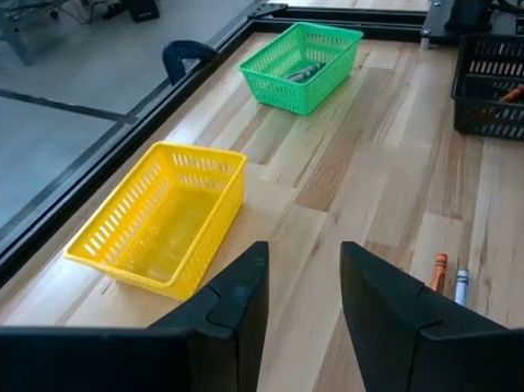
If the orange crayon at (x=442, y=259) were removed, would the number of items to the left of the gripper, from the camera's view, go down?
no
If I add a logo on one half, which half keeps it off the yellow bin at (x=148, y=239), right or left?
right
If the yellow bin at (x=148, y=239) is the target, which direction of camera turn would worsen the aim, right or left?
right
